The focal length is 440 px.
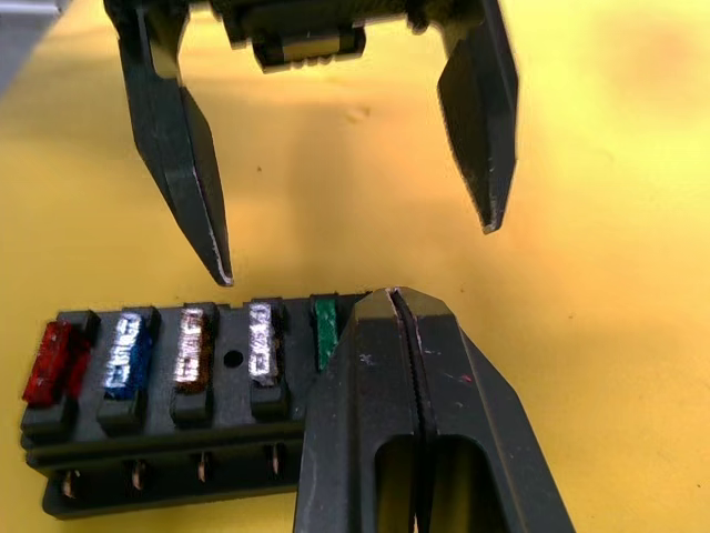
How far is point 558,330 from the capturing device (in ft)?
0.446

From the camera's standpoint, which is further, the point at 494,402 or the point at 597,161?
the point at 597,161

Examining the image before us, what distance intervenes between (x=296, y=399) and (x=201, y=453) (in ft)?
0.085

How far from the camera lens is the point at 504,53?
0.372 feet

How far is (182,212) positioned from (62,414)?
0.170 feet

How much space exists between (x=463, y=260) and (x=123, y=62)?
4.52 inches

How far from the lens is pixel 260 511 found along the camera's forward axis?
0.361 ft

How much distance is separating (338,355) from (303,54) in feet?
0.320

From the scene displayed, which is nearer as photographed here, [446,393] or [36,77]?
[446,393]

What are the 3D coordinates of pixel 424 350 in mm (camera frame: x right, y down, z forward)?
(11, 13, 70)

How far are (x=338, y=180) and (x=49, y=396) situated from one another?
0.118 meters

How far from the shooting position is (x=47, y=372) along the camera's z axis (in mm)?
102

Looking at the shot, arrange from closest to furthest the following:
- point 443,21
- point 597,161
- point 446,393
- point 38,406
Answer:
point 446,393 → point 38,406 → point 443,21 → point 597,161

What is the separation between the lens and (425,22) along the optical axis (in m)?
0.129

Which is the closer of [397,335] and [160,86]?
[397,335]

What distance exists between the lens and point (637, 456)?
113 mm

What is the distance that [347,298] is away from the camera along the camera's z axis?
118mm

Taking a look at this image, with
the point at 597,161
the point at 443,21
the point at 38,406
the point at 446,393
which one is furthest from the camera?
the point at 597,161

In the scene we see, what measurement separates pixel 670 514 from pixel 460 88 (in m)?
0.120

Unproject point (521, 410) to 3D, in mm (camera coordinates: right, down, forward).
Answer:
(25, 21, 65)

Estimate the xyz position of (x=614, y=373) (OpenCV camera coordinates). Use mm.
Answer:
(76, 30, 127)

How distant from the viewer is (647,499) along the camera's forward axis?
0.353ft

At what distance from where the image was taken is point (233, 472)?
0.107 meters
